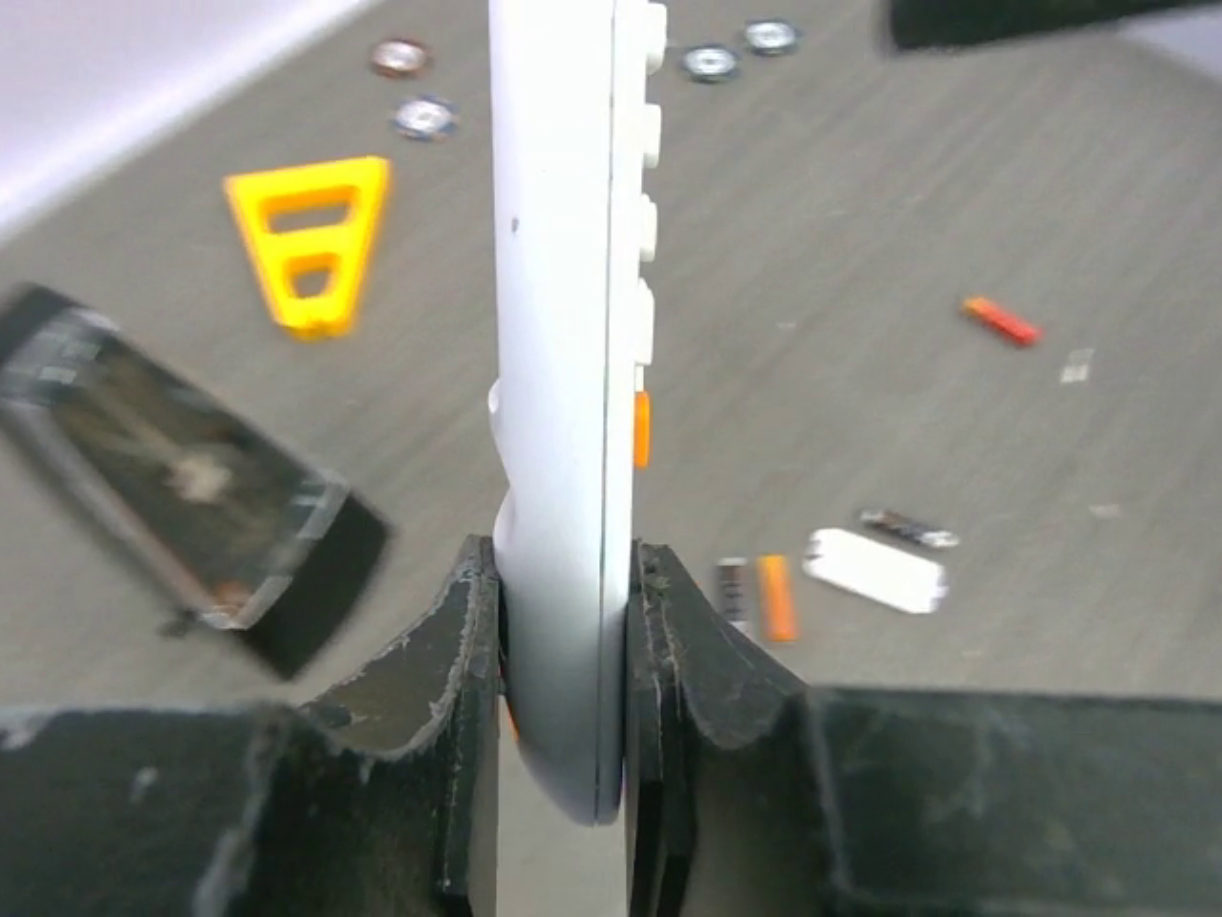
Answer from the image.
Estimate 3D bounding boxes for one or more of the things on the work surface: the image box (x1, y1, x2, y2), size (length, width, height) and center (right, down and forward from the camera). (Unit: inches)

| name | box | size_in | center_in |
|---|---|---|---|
| orange plastic piece | [223, 157, 391, 340] | [5.0, 4.0, 0.6] | [-7.2, -4.9, 19.6] |

